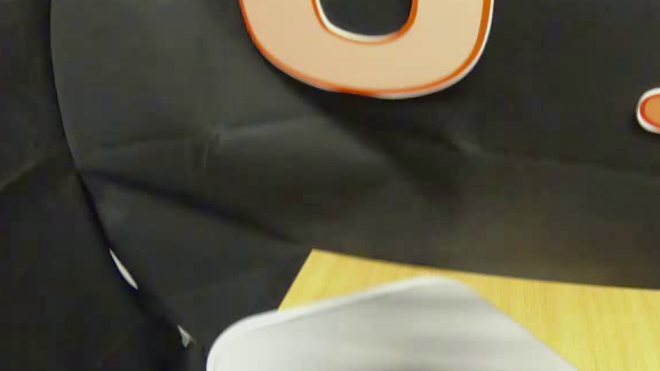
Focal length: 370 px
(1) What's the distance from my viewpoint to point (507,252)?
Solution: Roughly 491mm from the viewpoint.
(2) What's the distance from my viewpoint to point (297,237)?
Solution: Roughly 609mm from the viewpoint.
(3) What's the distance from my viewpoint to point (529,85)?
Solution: Roughly 317mm from the viewpoint.
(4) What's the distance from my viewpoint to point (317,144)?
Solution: Roughly 468mm from the viewpoint.
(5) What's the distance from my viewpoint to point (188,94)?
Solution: Roughly 477mm from the viewpoint.
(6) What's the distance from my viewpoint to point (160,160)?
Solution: Roughly 548mm from the viewpoint.
